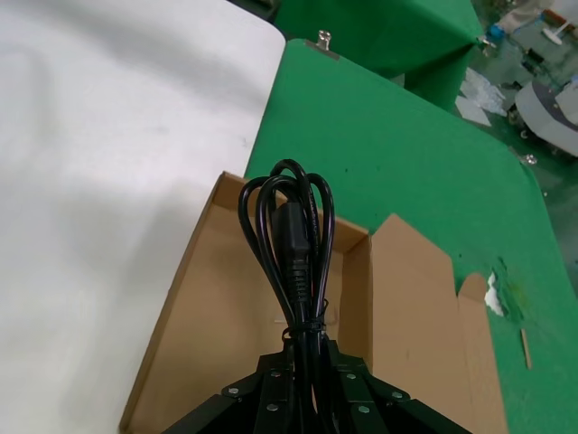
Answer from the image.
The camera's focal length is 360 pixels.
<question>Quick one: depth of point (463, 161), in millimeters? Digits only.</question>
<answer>686</answer>
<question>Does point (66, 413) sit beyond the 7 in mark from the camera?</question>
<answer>yes</answer>
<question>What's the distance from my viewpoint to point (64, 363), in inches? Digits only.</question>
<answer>10.5</answer>
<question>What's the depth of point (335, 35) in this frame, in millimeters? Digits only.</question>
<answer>1062</answer>
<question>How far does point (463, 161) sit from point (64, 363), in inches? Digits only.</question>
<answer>27.4</answer>
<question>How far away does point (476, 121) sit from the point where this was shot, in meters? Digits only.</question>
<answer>2.610</answer>
